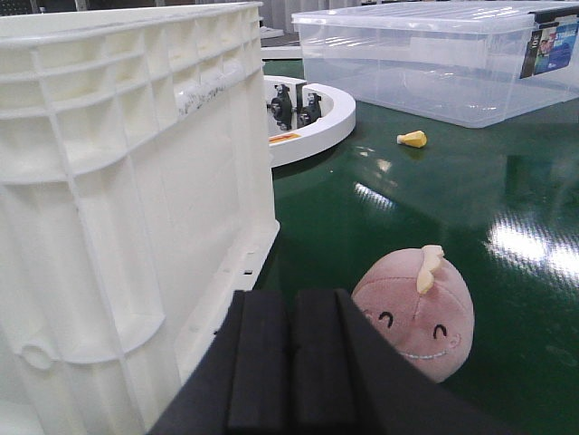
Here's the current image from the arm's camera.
Of the pair the spot at <158, 131> and the spot at <250, 384>, the one farther out is the spot at <158, 131>.
The spot at <391, 61> lies at roughly 0.88 metres from the camera.
The distance from the camera to the spot at <205, 49> is 0.28 metres.
From the camera's viewpoint, the closer of the spot at <120, 103> and the spot at <16, 77> is the spot at <16, 77>.
Between the spot at <391, 61> and the spot at <120, 103>, the distance is 0.77 metres.
